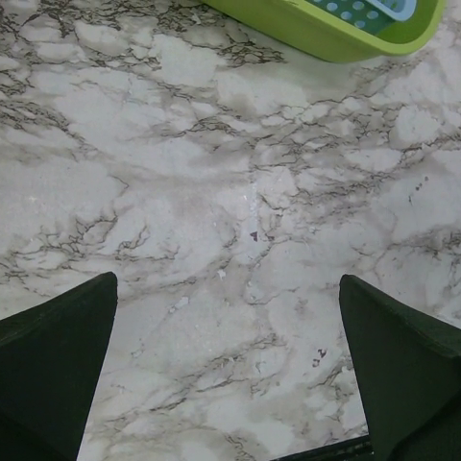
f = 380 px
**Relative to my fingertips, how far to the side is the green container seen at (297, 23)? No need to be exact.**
Right: 50 millimetres

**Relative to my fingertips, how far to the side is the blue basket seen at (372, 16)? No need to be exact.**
Right: 113 millimetres

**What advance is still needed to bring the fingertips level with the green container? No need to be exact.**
246 millimetres

